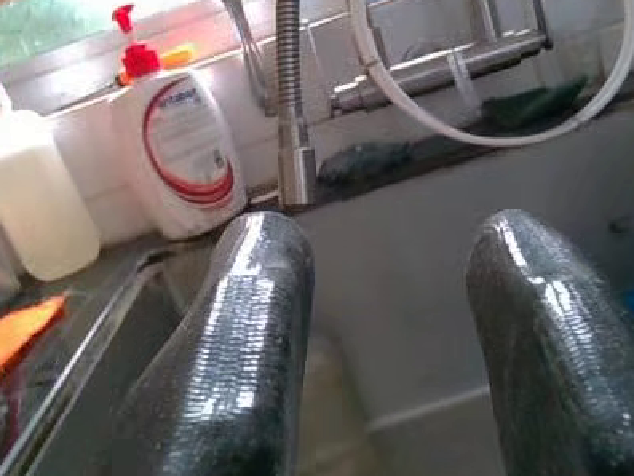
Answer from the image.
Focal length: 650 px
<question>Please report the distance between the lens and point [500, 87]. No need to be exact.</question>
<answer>Point [500, 87] sits about 0.52m away.</answer>
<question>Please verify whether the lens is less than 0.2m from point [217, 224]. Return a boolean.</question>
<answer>false</answer>
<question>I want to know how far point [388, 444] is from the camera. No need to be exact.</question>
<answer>It's 0.54m away.</answer>
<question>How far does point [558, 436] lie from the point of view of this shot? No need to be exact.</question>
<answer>I'd say 0.06m.</answer>
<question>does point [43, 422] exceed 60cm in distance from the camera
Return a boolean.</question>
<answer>false</answer>
